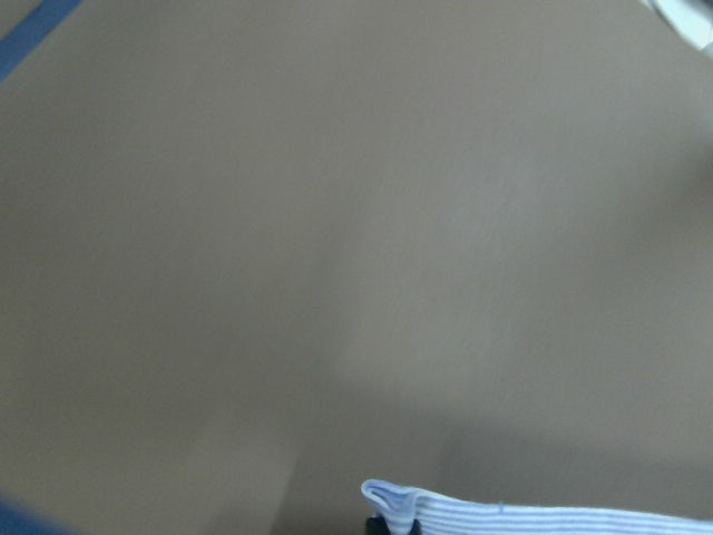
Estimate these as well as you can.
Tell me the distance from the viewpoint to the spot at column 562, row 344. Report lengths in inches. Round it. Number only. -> 10
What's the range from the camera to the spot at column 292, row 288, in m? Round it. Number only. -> 0.21
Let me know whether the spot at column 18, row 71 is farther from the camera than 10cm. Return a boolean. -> True
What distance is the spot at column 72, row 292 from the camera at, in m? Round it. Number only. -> 0.18
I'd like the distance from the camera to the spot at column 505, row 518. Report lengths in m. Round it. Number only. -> 0.20
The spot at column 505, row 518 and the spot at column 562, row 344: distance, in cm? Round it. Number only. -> 10
